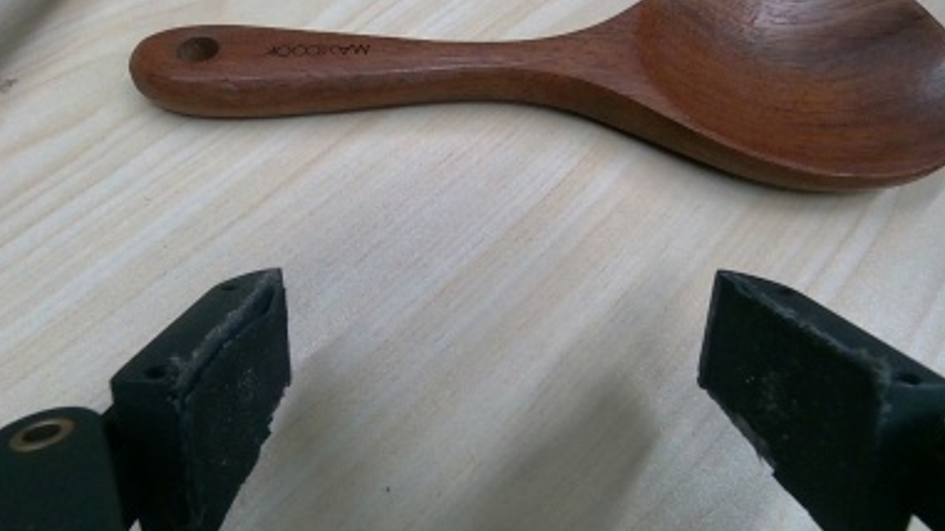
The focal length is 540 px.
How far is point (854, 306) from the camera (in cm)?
12.8
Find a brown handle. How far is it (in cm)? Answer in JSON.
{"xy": [209, 70], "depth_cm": 13.1}
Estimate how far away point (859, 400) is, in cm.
6.5
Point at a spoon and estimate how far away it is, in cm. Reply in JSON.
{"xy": [789, 73], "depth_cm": 15.0}
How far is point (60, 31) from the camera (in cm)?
14.9
